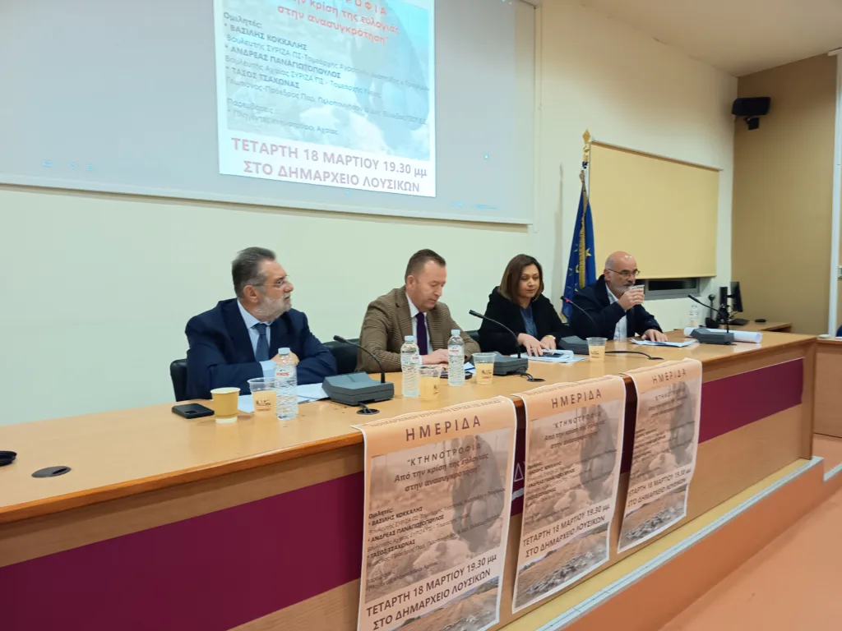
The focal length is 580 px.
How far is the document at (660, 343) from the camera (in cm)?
337.2
